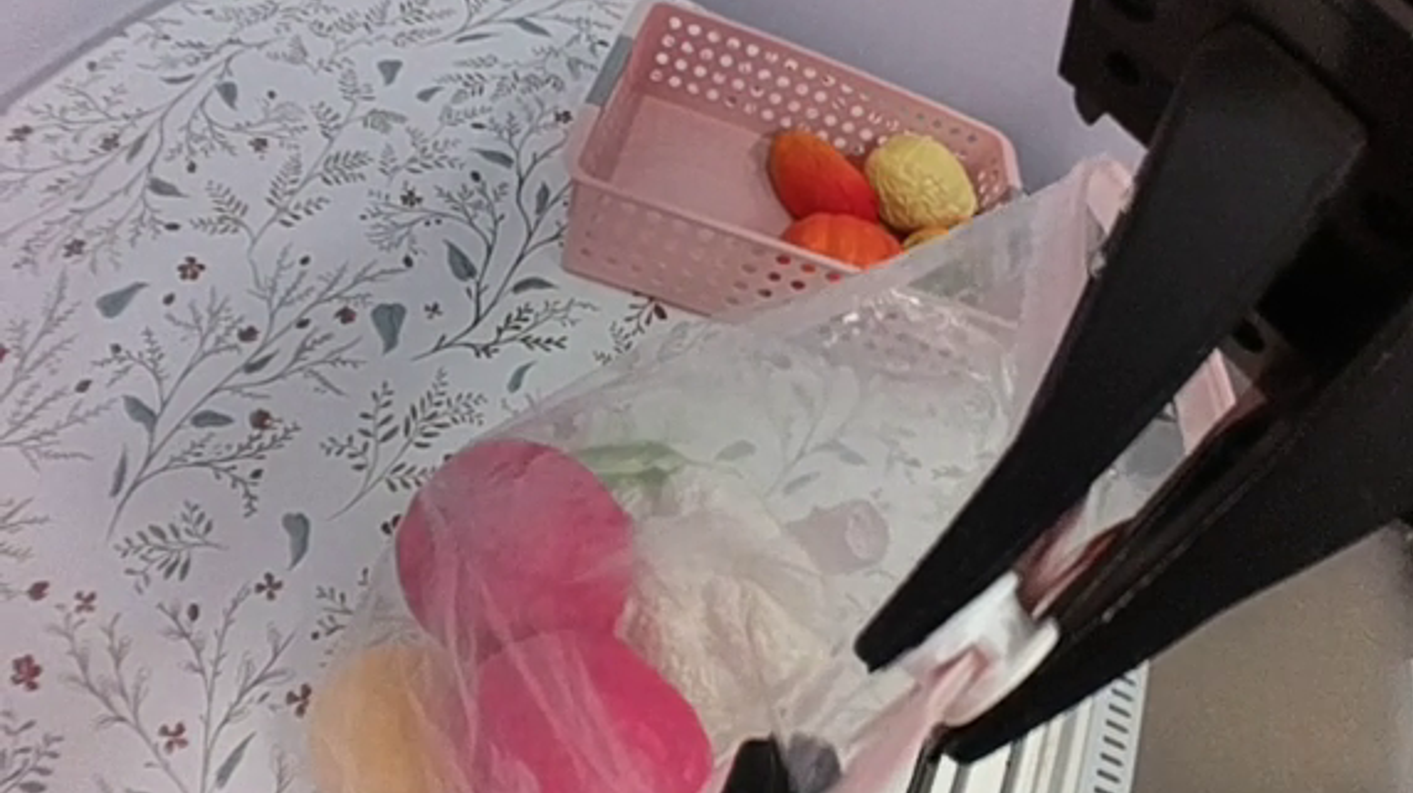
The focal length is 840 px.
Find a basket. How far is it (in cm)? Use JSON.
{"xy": [678, 216], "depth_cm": 43.7}
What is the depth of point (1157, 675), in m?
0.47
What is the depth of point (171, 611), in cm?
29.3
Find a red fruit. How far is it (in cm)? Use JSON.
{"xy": [816, 179], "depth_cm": 56.1}
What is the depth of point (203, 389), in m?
0.36
